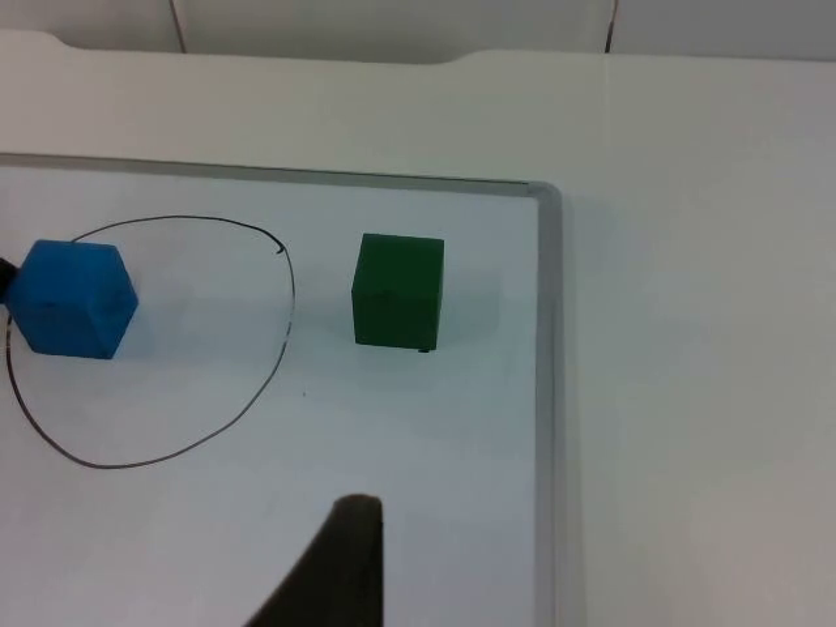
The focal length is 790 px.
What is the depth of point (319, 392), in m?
0.465
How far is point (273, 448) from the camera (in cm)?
43.9
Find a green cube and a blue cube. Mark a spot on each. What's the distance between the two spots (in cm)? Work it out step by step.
Green cube: at (399, 291), depth ~ 44.9 cm
Blue cube: at (72, 298), depth ~ 44.5 cm
Gap across the image ~ 18.1 cm
Depth gap = 44.9 - 44.5 = 0.4 cm
Distance = sqrt(gap across the image**2 + depth gap**2) = sqrt(18.1**2 + 0.4**2) = 18.1 cm
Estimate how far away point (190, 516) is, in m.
0.413
